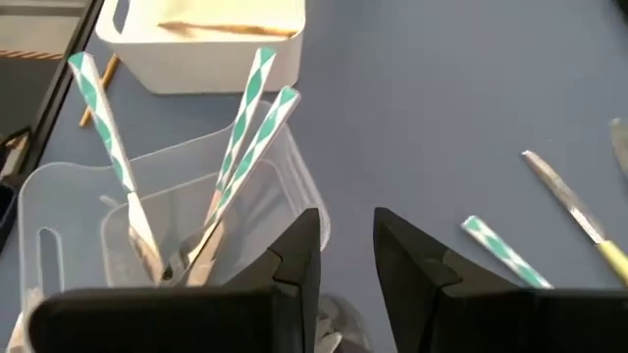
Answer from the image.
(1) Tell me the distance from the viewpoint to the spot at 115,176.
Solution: Around 26.9 centimeters.
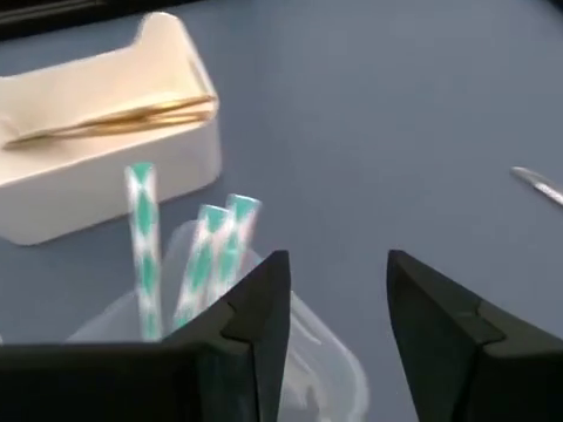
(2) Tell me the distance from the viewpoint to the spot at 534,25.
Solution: Around 44.4 centimeters.
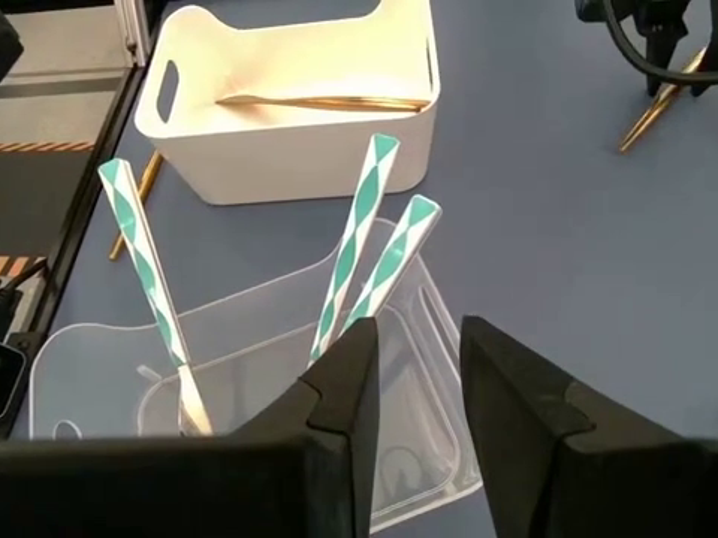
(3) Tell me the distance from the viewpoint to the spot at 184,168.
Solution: Around 33.0 centimeters.
